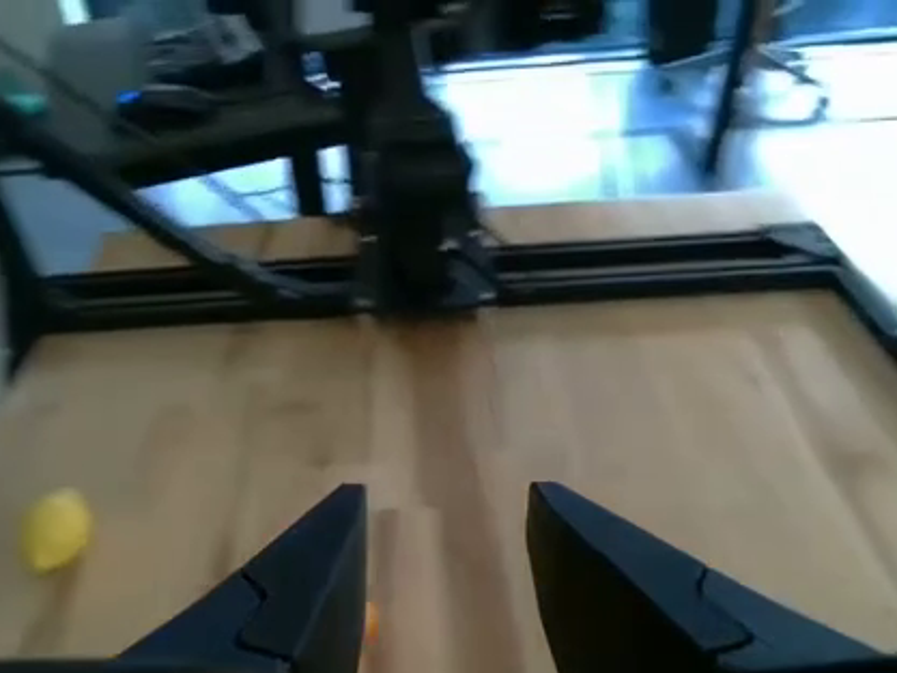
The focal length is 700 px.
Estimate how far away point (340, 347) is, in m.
0.605
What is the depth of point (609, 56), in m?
3.277
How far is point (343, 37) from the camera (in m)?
0.792
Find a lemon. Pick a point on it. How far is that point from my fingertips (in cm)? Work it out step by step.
Where the fingertips would meet: at (459, 504), depth ~ 10.9 cm
Lemon: at (57, 530), depth ~ 43.6 cm
Ahead = object depth - fingertip depth = 43.6 - 10.9 = 32.7 cm
Right of the fingertips ~ -22.2 cm
Down from the fingertips ~ 7.2 cm
Total distance = sqrt(ahead**2 + right**2 + down**2) = sqrt(32.7**2 + (-22.2)**2 + 7.2**2) = 40.2 cm
